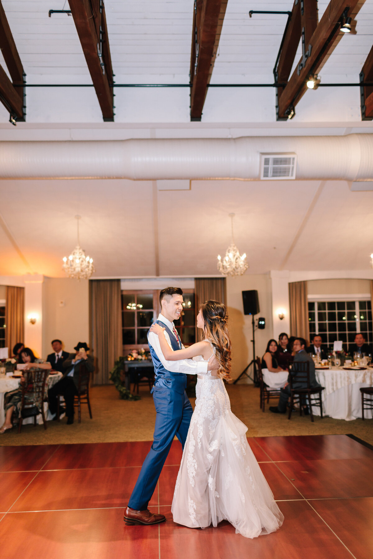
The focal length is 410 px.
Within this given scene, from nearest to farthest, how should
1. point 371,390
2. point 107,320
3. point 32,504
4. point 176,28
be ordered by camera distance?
point 32,504
point 176,28
point 371,390
point 107,320

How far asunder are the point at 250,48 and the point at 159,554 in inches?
194

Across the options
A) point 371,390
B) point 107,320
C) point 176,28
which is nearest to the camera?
point 176,28

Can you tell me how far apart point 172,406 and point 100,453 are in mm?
2295

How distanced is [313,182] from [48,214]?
494cm

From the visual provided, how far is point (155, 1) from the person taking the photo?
13.4 ft

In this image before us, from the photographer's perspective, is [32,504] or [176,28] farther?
[176,28]

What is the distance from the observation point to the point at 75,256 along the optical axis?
7398 millimetres

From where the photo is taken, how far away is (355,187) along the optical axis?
6.88 m

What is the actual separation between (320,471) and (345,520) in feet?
3.33

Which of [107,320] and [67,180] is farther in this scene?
[107,320]

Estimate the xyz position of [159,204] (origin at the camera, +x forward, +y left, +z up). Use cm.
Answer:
(759, 50, 140)

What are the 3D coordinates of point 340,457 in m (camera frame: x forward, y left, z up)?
(4.45, -1.68, -1.96)

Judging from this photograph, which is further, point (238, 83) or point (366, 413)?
point (366, 413)

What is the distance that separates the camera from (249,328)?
11.0 meters

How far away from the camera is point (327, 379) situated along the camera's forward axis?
260 inches

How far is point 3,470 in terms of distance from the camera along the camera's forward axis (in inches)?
167

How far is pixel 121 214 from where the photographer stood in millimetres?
7820

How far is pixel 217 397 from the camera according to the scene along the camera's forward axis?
3002 millimetres

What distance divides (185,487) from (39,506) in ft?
4.53

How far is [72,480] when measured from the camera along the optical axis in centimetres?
393

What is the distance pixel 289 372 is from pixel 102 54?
5.15 m

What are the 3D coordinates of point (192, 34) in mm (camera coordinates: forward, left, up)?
(4289, -64, 2593)
